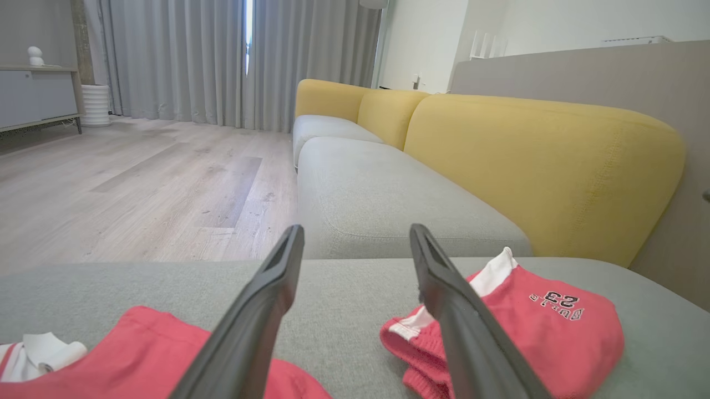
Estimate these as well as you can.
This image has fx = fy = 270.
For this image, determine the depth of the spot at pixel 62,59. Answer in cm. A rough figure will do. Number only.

212

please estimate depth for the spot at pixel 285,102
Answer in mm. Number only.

3255

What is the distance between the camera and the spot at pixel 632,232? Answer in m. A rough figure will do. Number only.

0.67

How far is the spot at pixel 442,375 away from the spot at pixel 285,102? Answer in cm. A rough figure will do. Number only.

350

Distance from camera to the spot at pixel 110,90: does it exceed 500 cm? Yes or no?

no

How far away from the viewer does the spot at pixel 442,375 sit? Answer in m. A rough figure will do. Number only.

0.20

